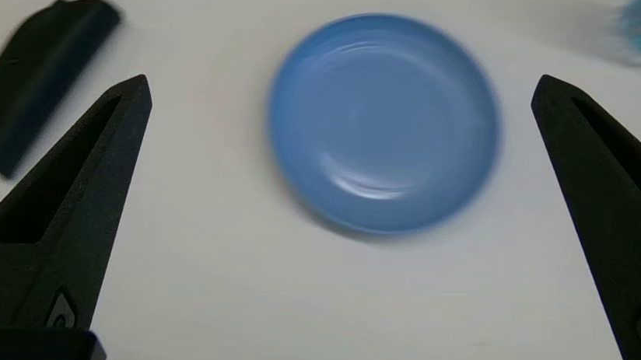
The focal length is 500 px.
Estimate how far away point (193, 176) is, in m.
0.439
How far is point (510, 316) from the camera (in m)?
0.396
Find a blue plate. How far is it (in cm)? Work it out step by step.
Position in the image: (383, 120)
Opposite edges: (316, 31), (449, 215)
Apparent size = √((449 − 316)² + (215 − 31)²) = 227 px
Physical size ≈ 20.3 cm
Depth = focal length × physical size / apparent size = 500 × 20.3 / 227 = 44.7 cm
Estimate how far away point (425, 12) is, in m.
0.515
